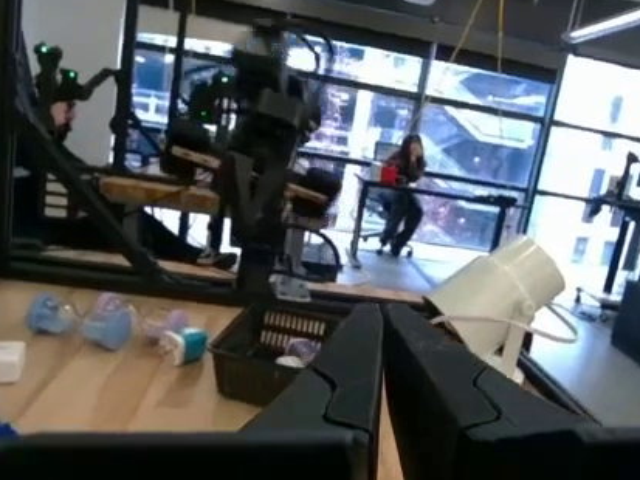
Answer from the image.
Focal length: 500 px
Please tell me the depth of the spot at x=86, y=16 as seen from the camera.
297.3 centimeters
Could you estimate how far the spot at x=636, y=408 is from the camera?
237.8 centimeters
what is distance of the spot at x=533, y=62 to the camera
429.2 centimeters
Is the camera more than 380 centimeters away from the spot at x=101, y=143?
no
